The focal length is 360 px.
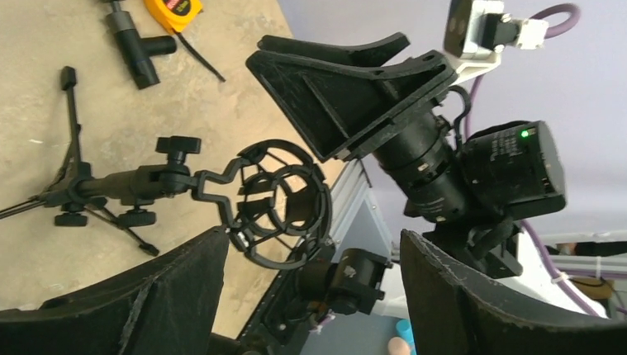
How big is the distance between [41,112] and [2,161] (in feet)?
0.169

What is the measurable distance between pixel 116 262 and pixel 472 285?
37.1cm

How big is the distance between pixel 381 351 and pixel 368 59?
718mm

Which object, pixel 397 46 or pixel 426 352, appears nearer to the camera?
pixel 426 352

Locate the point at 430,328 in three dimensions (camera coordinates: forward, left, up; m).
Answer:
(0.099, -0.034, -0.043)

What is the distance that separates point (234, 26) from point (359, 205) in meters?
0.429

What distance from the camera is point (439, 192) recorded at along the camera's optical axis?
0.915ft

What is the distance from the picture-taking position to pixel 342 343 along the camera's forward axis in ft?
2.208

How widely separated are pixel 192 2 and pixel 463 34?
1.094ft

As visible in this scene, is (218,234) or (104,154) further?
(104,154)

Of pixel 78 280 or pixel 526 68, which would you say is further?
pixel 526 68

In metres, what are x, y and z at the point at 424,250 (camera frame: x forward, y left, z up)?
(0.111, -0.035, -0.023)

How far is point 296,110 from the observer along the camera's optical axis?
0.229 meters

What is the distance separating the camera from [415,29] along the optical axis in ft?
1.789

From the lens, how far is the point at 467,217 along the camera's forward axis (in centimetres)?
28.8

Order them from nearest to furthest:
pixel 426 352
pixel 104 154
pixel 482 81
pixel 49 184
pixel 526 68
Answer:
pixel 426 352 < pixel 49 184 < pixel 104 154 < pixel 526 68 < pixel 482 81

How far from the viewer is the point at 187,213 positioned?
434 millimetres

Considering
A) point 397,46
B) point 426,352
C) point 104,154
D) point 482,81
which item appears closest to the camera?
point 426,352

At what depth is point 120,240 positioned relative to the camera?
0.369m

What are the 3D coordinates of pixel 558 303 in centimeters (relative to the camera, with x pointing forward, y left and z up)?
(33.4, -24.2, -12.5)

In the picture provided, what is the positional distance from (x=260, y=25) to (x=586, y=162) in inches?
23.45

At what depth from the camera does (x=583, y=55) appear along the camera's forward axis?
48.1 centimetres

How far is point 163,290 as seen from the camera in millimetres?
90
